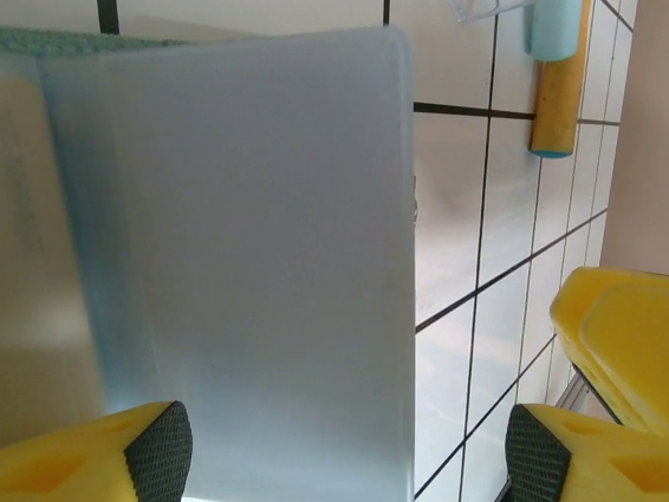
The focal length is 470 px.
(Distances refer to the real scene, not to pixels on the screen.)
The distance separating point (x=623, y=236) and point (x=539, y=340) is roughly 29.6 cm.
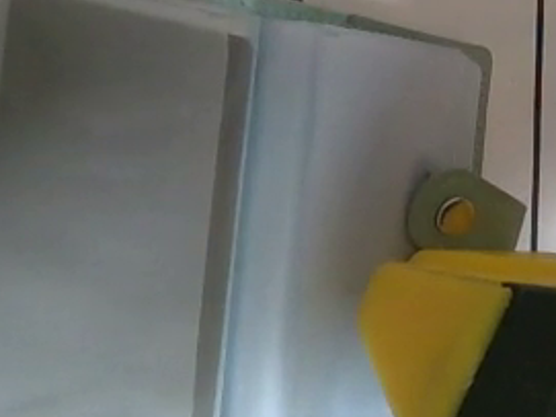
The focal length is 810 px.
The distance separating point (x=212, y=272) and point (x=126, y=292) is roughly 1.9 cm.
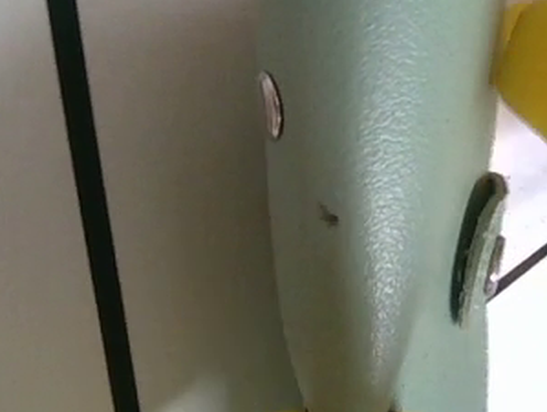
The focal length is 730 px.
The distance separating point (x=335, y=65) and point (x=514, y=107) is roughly 4.1 cm.
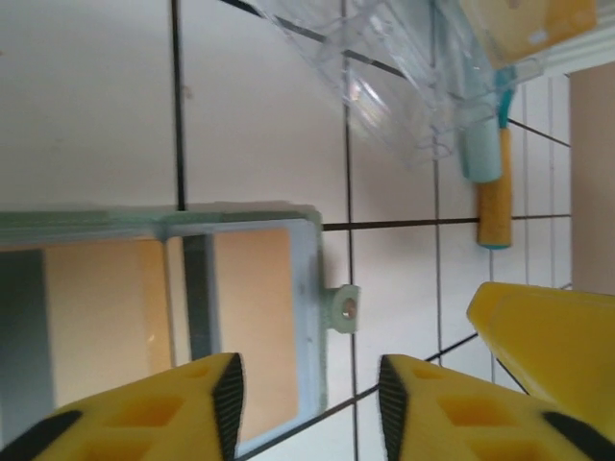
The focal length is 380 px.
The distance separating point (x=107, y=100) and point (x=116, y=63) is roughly 1.4 cm.
